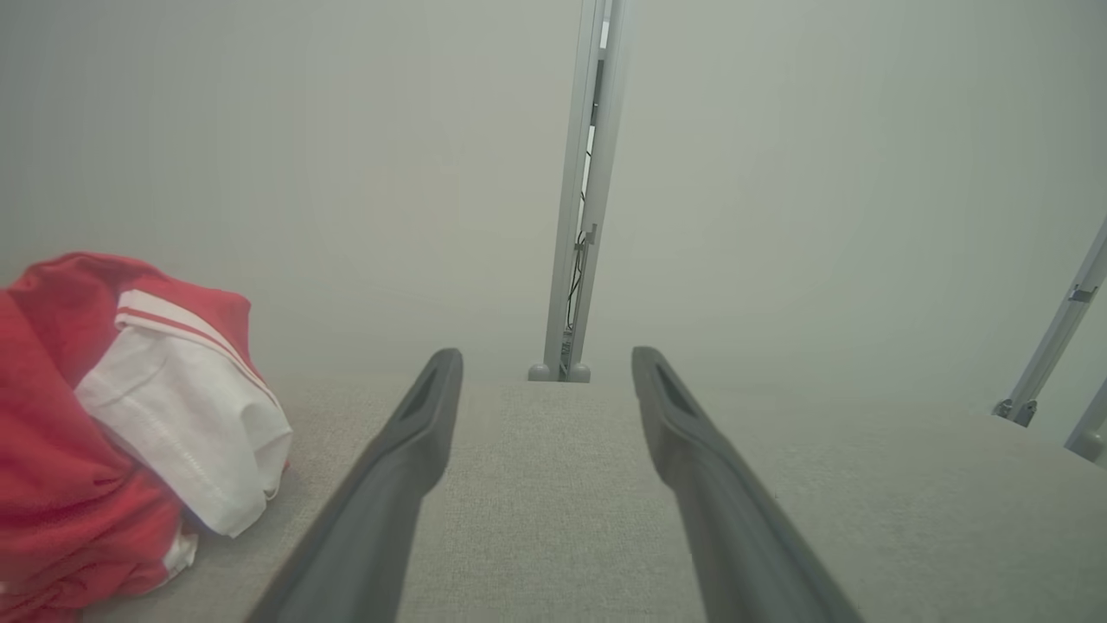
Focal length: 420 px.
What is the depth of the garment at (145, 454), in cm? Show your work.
Actual size ≈ 16.6 cm
Endpoints: (145, 264), (145, 591)
Apparent size = 591 − 264 = 327 px
Distance = focal length × actual size / apparent size = 420 × 16.6 / 327 = 21.3 cm
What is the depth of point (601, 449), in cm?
35.5
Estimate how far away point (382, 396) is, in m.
0.409
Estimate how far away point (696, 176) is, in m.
0.682
